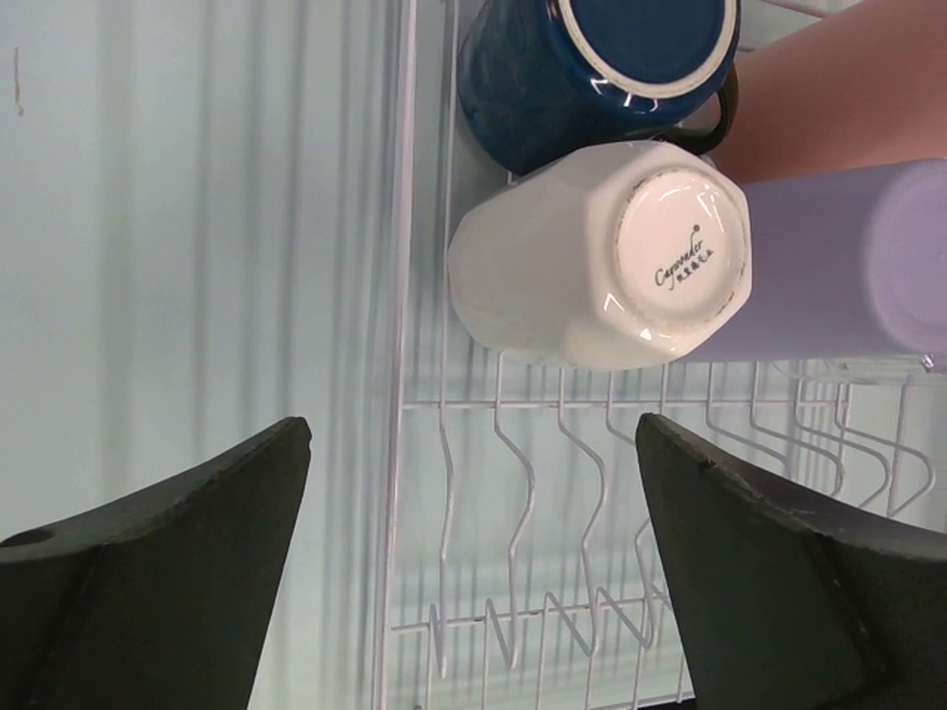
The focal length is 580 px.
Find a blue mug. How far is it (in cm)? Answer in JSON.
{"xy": [560, 77], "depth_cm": 19.3}
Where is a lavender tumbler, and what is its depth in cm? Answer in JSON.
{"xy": [850, 244], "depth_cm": 17.5}
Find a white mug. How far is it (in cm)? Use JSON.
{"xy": [607, 262], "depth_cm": 16.4}
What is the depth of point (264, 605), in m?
0.119
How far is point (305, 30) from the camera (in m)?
0.256
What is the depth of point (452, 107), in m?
0.263
